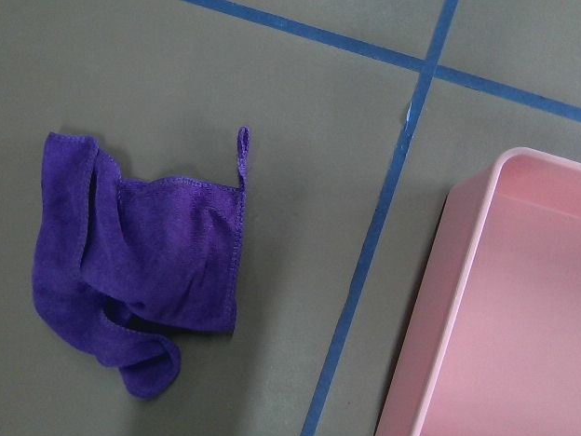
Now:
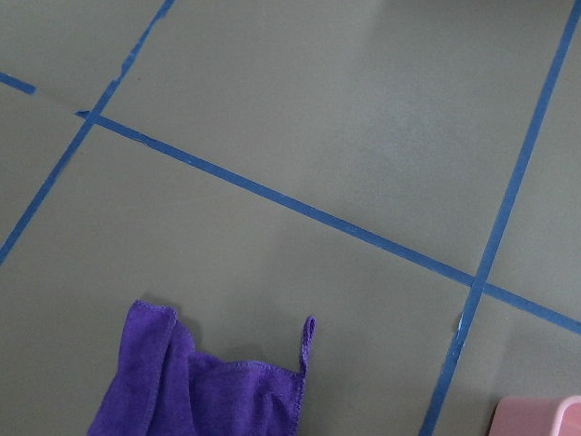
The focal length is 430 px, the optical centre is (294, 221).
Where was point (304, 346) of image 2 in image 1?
[240, 159]
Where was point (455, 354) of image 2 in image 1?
[404, 147]
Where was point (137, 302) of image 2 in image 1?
[51, 134]
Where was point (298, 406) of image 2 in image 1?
[240, 219]
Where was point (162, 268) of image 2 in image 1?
[74, 96]
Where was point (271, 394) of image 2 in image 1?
[209, 210]
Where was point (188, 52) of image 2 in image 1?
out of view
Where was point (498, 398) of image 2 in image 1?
[449, 186]
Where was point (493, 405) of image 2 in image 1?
[445, 194]
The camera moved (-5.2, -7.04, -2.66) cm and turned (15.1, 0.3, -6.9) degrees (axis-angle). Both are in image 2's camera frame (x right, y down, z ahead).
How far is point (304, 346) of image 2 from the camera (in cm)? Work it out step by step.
Same point in image 1: (240, 159)
Lens distortion: small
Corrected for the turn = (240, 159) rotated by (-15.1, -0.3, 6.9) degrees = (239, 267)
Parallax in y = 267 − 346 = -79 px
Pixels from centre = 267 − 221 = 46 px
Depth = (focal length × move down − pixels from centre × move ahead) ÷ parallax = (430 × (-7.04) − 46 × (-2.66)) ÷ (-79) = (-3027.2 − (-122.36)) ÷ (-79) = -2904.84 ÷ (-79) = 36.8 cm
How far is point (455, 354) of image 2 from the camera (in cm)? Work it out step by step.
Same point in image 1: (404, 147)
Lens distortion: small
Corrected for the turn = (404, 147) rotated by (-15.1, -0.3, 6.9) degrees = (402, 274)
Parallax in y = 274 − 354 = -80 px
Pixels from centre = 274 − 221 = 53 px
Depth = (focal length × move down − pixels from centre × move ahead) ÷ parallax = (430 × (-7.04) − 53 × (-2.66)) ÷ (-80) = (-3027.2 − (-140.98)) ÷ (-80) = -2886.22 ÷ (-80) = 36.1 cm
